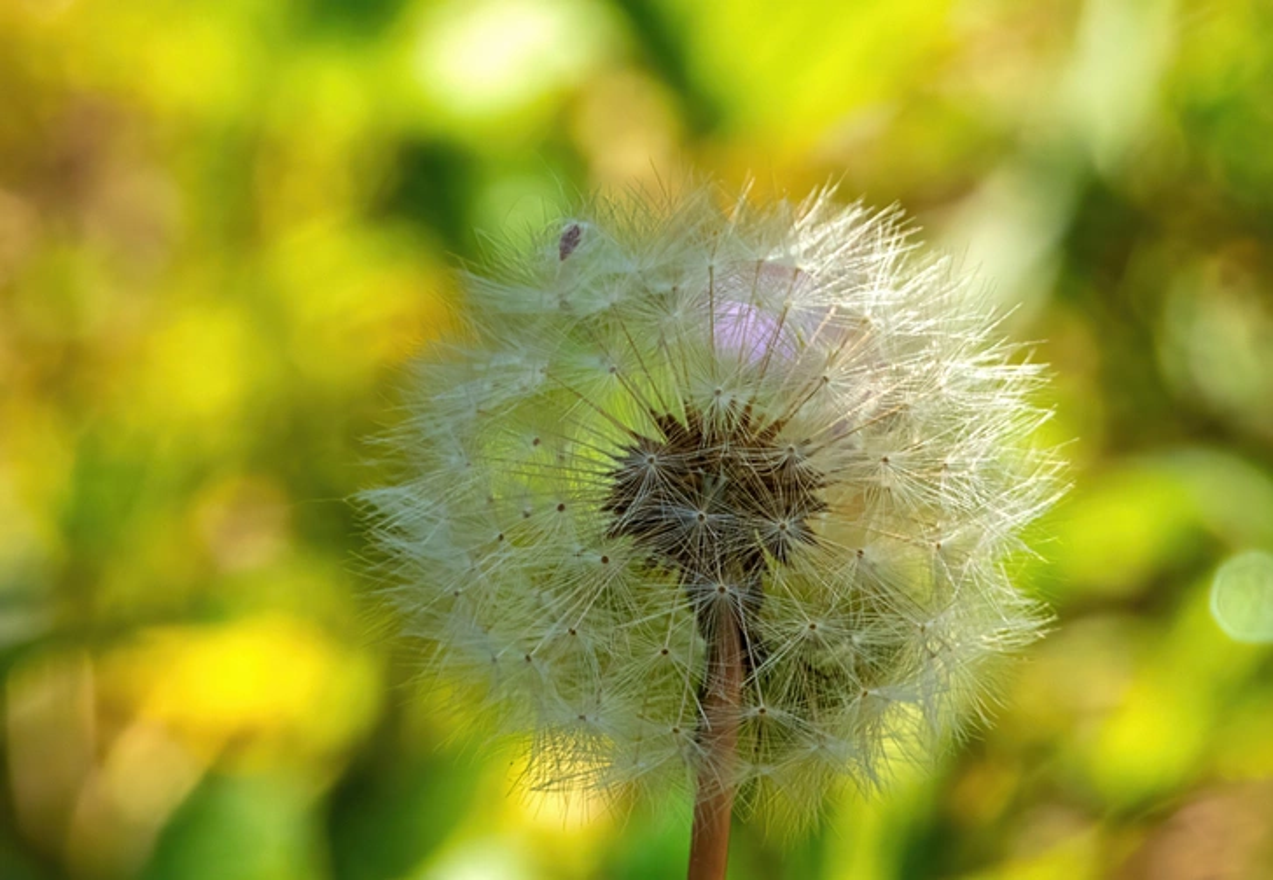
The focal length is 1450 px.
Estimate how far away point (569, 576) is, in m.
0.10
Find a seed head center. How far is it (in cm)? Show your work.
Position in the image: (714, 495)
Endpoints: (609, 487), (824, 506)
Span in the image = √((824 - 609)² + (506 - 487)²) = 216 px
Physical span ≈ 1.4 cm
Distance = focal length × physical span / span in the image = 1450 × 1.4 / 216 = 9.4 cm
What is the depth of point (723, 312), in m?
0.10
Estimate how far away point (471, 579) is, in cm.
10.1
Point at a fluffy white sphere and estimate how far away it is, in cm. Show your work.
Position in the image: (717, 495)
Endpoints: (376, 511), (1053, 474)
Span in the image = √((1053 - 376)² + (511 - 474)²) = 678 px
Physical span ≈ 4.5 cm
Distance = focal length × physical span / span in the image = 1450 × 4.5 / 678 = 9.6 cm
